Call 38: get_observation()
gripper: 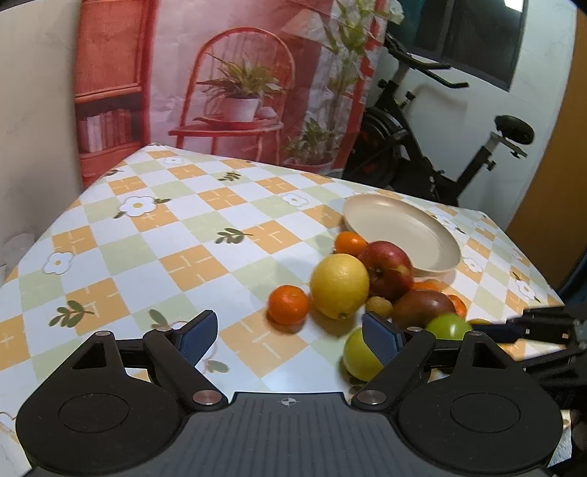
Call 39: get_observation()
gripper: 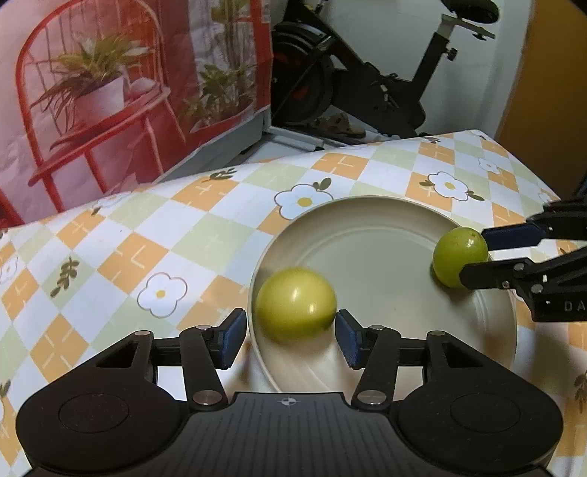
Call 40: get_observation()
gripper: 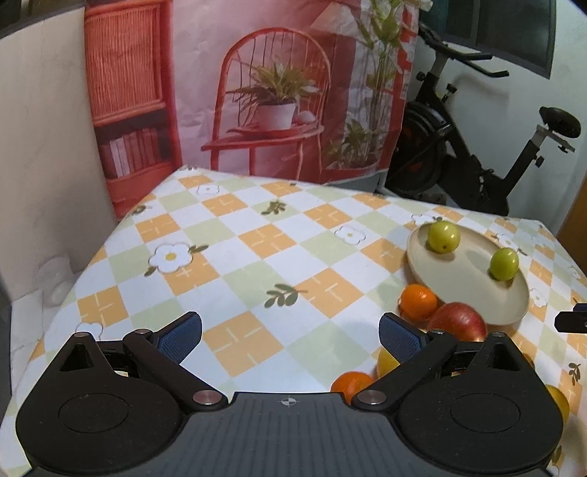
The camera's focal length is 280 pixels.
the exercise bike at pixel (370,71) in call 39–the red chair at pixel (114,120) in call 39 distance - 80.5 centimetres
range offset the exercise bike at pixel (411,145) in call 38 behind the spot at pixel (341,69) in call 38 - 22.5 centimetres
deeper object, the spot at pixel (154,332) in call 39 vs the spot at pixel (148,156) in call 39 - the spot at pixel (148,156) in call 39
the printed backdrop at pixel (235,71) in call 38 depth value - 76.0 centimetres
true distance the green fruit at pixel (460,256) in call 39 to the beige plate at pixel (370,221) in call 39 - 8.6 centimetres
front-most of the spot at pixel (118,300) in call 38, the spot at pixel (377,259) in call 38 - the spot at pixel (118,300) in call 38
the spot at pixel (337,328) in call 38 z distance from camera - 25.3 centimetres
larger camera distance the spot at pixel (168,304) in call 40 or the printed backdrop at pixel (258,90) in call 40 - the printed backdrop at pixel (258,90) in call 40
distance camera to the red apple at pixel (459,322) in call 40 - 20.4 centimetres
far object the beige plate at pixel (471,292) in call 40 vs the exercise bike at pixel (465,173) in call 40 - the exercise bike
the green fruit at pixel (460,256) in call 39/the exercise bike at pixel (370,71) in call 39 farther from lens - the exercise bike
